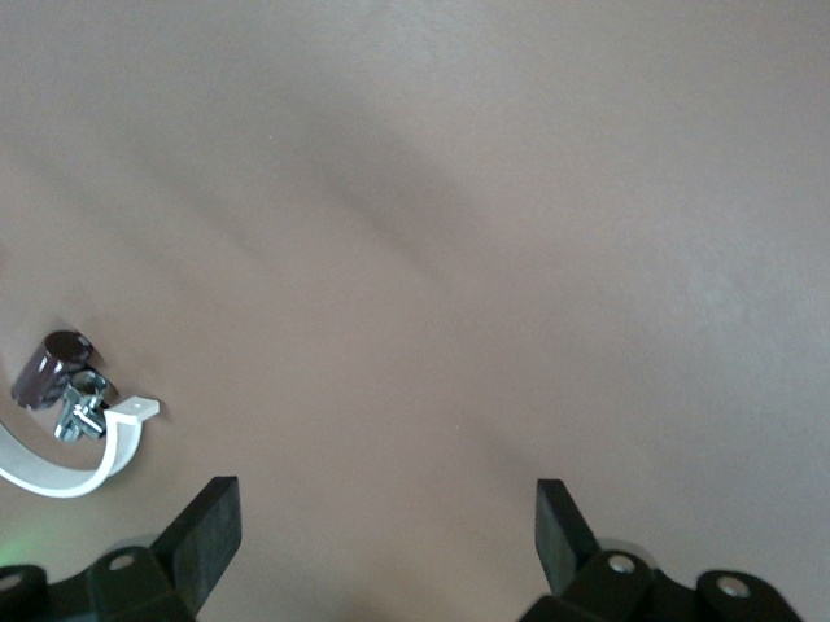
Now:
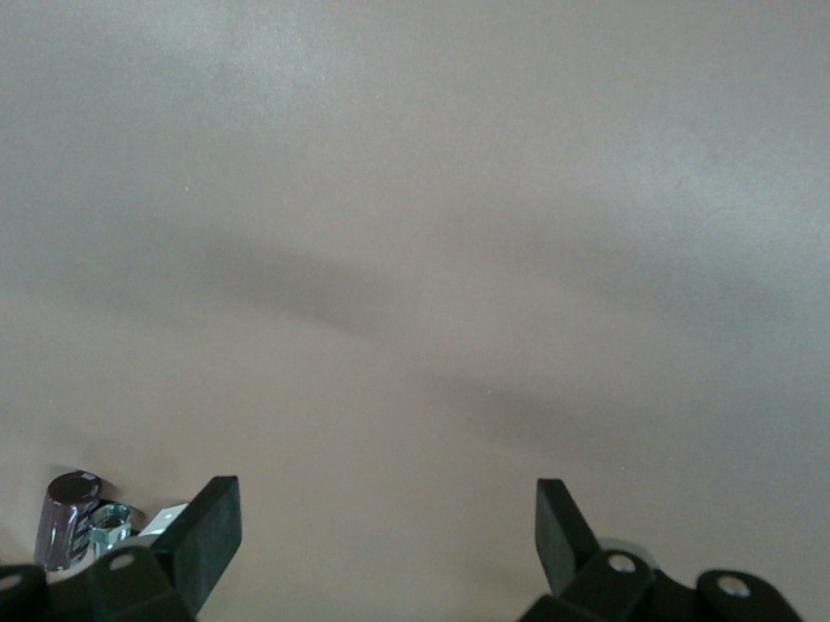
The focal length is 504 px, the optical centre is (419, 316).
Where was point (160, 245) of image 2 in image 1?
[226, 175]
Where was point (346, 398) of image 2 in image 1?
[331, 376]
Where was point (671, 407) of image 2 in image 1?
[605, 509]
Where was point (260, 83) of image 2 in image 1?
[373, 75]
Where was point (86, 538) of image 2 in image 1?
[61, 392]
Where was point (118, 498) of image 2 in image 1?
[101, 369]
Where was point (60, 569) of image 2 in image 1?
[29, 407]
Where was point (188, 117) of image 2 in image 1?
[298, 76]
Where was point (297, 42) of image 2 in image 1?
[421, 54]
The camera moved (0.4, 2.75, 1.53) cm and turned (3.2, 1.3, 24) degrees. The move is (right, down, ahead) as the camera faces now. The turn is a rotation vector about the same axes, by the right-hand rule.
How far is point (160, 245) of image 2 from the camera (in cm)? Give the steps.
Same point in image 1: (226, 175)
Lens distortion: small
With the camera's turn undone = (226, 175) rotated by (-3.2, -1.3, -24) degrees = (180, 295)
Disparity in y = 295 - 245 = 50 px
Pixels from centre = 295 - 316 = -21 px
Depth = (focal length * move down - pixels from centre * move ahead) / disparity = (504 * 2.75 - (-21) * 1.53) / 50 = (1386 - (-32.13)) / 50 = 1418.13 / 50 = 28.4 cm
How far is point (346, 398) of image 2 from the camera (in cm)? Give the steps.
Same point in image 1: (331, 376)
Lens distortion: small
With the camera's turn undone = (331, 376) rotated by (-3.2, -1.3, -24) degrees = (357, 438)
Disparity in y = 438 - 398 = 40 px
Pixels from centre = 438 - 316 = 122 px
Depth = (focal length * move down - pixels from centre * move ahead) / disparity = (504 * 2.75 - 122 * 1.53) / 40 = (1386 - 186.66) / 40 = 1199.34 / 40 = 30.0 cm
